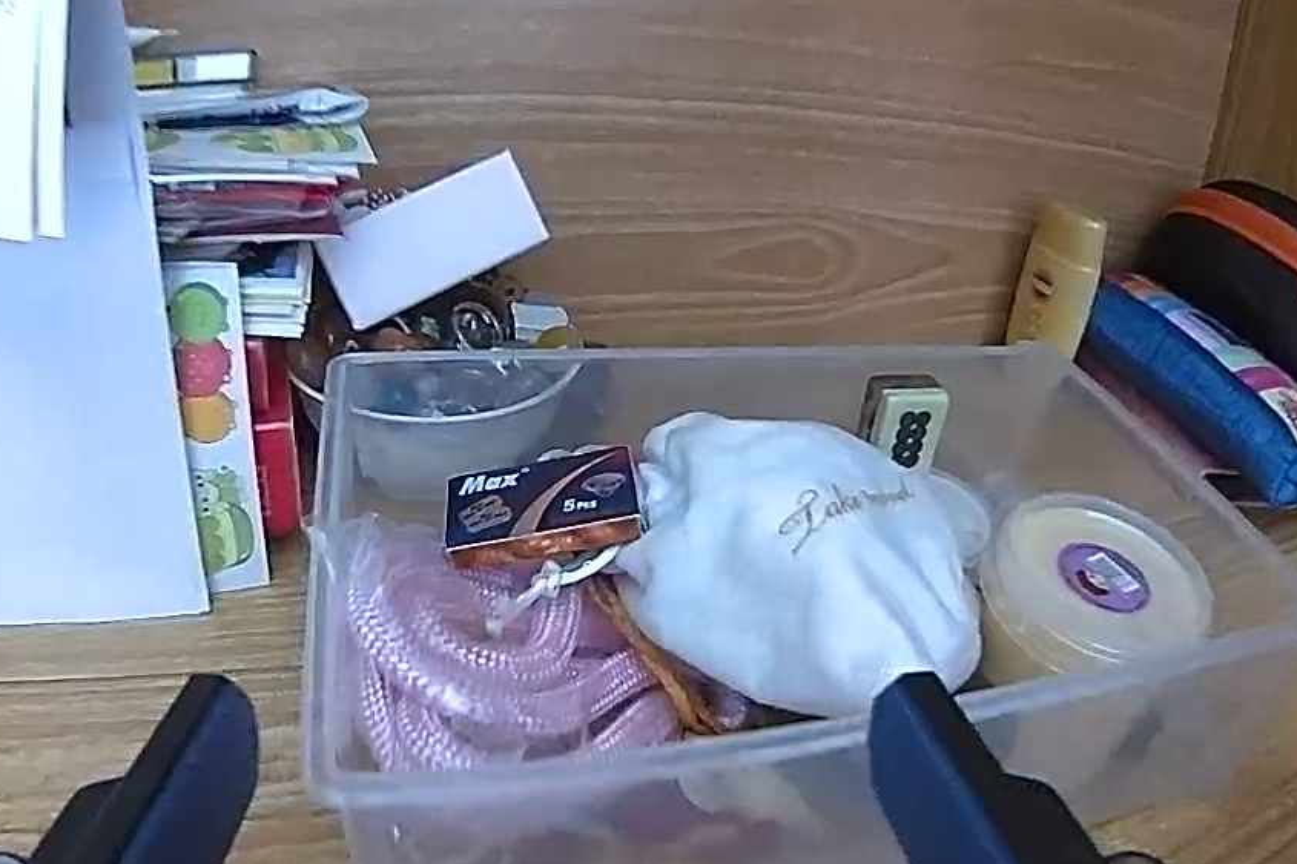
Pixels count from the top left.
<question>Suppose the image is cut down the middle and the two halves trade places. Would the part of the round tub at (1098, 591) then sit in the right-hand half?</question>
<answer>no</answer>
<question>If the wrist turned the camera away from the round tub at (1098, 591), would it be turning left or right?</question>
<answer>left</answer>
